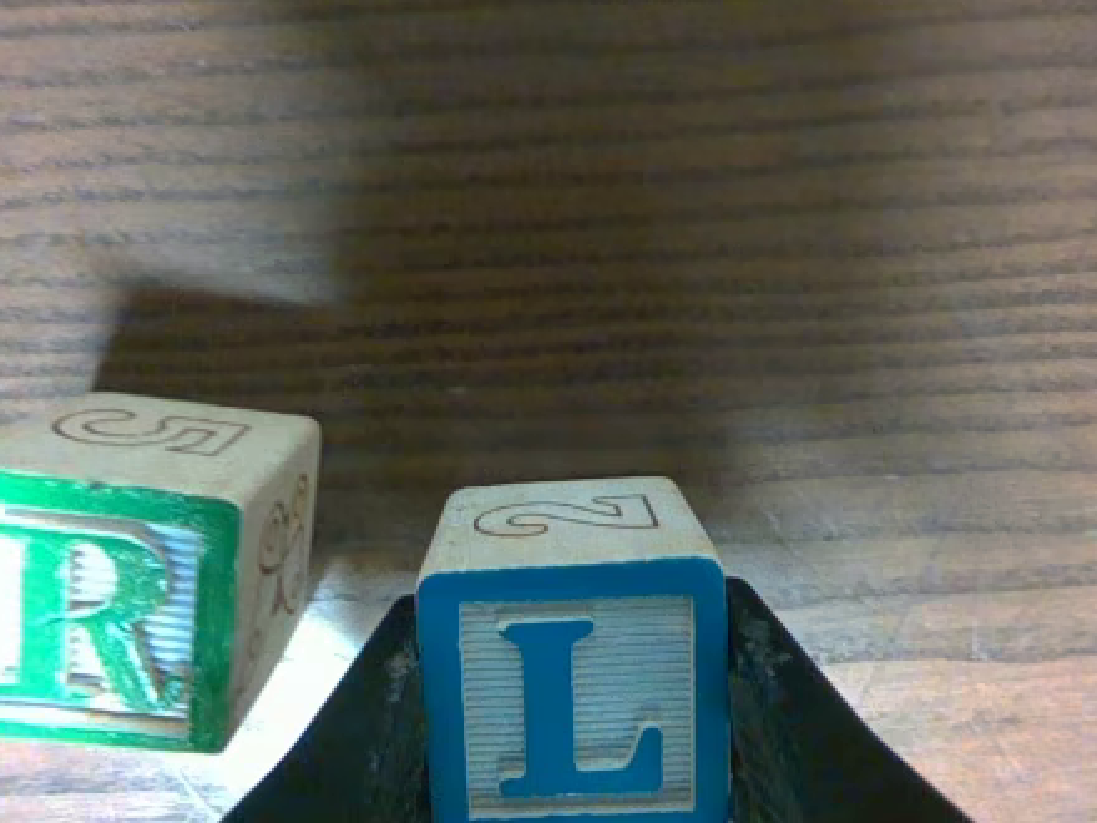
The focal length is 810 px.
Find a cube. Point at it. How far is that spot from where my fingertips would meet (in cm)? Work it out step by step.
Where the fingertips would meet: at (553, 667), depth ≈ 9.5 cm
Cube: at (572, 574), depth ≈ 7.5 cm
Ahead = object depth − fingertip depth = 7.5 − 9.5 = -2.0 cm
Right of the fingertips ≈ 0.2 cm
Down from the fingertips ≈ -1.6 cm
Distance = √(ahead² + right² + down²) = √((-2.0)² + 0.2² + (-1.6)²) = 2.6 cm
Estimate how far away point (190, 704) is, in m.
0.078
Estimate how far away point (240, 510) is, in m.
0.075
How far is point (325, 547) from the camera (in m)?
0.107
